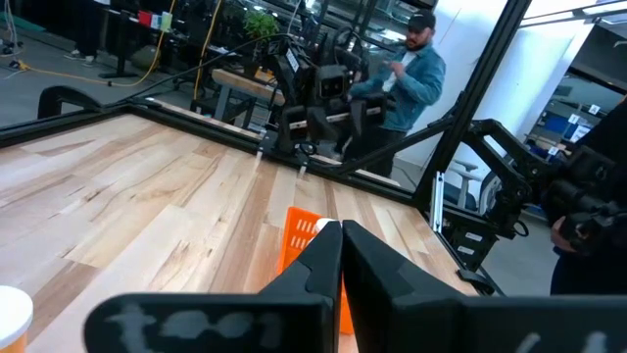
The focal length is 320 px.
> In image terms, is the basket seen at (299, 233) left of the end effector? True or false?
true
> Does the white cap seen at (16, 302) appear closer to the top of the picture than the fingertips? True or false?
false
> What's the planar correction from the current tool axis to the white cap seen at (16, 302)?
18.0cm left, 7.0cm down
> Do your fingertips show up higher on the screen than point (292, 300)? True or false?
true
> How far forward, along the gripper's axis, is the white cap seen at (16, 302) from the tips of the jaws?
4.7cm
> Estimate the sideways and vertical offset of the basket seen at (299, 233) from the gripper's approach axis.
3.4cm left, 15.9cm down
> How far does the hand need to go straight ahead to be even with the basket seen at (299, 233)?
28.3cm
